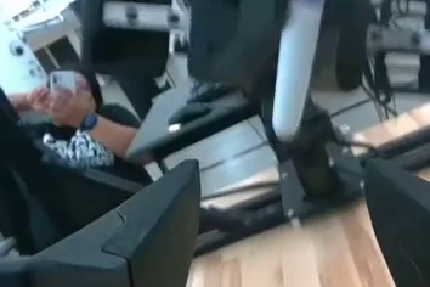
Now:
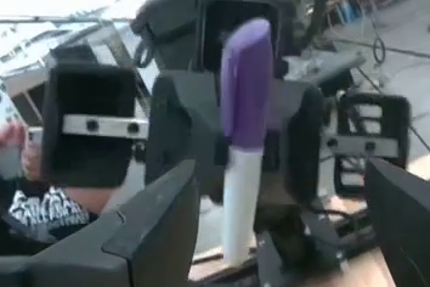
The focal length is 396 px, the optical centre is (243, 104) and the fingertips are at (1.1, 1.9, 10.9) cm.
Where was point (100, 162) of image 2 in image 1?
[140, 52]
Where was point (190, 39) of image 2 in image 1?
out of view
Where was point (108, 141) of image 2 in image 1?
[148, 34]
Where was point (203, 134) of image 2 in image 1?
[252, 10]
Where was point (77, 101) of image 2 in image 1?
out of view
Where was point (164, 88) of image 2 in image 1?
out of view
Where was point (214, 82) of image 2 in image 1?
out of view
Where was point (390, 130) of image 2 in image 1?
out of view
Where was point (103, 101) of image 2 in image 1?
out of view
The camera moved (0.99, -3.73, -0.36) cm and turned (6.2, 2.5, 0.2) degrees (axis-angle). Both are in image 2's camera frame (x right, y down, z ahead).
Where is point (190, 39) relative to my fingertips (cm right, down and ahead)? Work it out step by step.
Match in image 1: out of view, so can't triangulate
Depth ≈ 27.9 cm
Right of the camera = (x - centre x) * depth / focal length = (190 - 243) * 27.9 / 396 = -3.7 cm
Down from the camera = (y - centre y) * depth / focal length = (39 - 104) * 27.9 / 396 = -4.6 cm
Offset = (right, down, depth) - fingertips = (-3.7, -4.6, 27.9) - (1.1, 1.9, 10.9) = (-4.8, -6.5, 17.0) cm
Is that point where the fingertips would close? no
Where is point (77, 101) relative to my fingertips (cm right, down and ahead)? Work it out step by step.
Match in image 1: out of view, so can't triangulate
Depth ≈ 20.7 cm
Right of the camera = (x - centre x) * depth / focal length = (77 - 243) * 20.7 / 396 = -8.7 cm
Down from the camera = (y - centre y) * depth / focal length = (101 - 104) * 20.7 / 396 = -0.2 cm
Offset = (right, down, depth) - fingertips = (-8.7, -0.2, 20.7) - (1.1, 1.9, 10.9) = (-9.8, -2.1, 9.8) cm
Is that point where the fingertips would close? no
